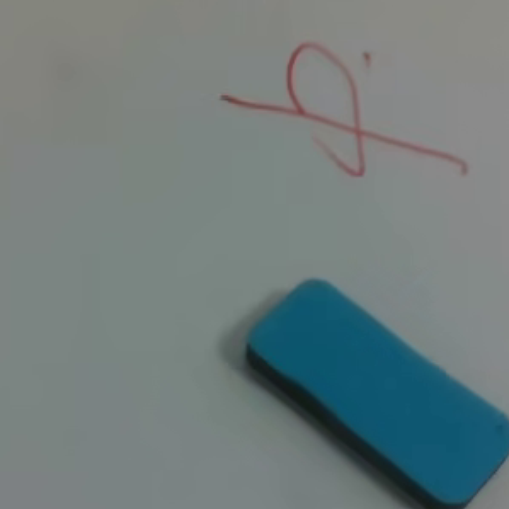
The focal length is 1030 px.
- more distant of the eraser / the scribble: The scribble.
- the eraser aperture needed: 4.7 cm.
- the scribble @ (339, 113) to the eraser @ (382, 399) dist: 15.0 cm.
